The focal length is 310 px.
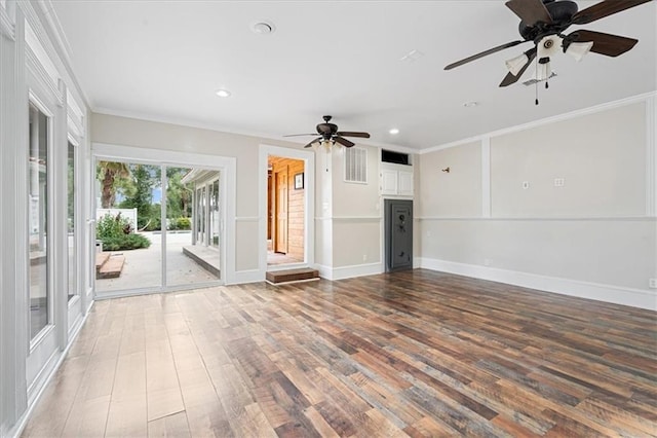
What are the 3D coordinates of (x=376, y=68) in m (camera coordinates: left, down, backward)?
(-0.51, -1.60, -3.25)

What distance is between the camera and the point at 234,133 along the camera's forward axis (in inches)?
214

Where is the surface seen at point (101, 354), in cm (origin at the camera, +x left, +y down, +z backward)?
(200, 119, -270)

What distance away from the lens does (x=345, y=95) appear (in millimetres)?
3961

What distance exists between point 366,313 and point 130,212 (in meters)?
3.90

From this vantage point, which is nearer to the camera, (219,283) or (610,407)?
(610,407)

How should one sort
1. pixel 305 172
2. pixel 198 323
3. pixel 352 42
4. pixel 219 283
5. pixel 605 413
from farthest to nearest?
pixel 305 172
pixel 219 283
pixel 198 323
pixel 352 42
pixel 605 413

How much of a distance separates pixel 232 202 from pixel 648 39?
17.8 ft

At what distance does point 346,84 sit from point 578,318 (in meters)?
3.90

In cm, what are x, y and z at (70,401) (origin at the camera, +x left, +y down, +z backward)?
(168, 119, -200)

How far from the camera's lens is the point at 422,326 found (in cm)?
335

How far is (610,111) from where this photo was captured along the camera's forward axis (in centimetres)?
430

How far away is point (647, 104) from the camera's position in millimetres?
3969

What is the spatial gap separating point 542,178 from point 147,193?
643 cm

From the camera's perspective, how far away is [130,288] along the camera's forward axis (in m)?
4.71

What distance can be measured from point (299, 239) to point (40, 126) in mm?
5722

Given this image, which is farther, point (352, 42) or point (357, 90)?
point (357, 90)

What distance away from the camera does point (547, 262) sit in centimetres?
499

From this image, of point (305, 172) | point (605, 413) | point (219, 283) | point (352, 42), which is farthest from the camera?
point (305, 172)

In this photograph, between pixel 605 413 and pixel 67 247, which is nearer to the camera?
pixel 605 413

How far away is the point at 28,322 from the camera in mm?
2047

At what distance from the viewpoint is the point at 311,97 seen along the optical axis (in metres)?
4.02

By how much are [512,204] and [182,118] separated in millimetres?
5816
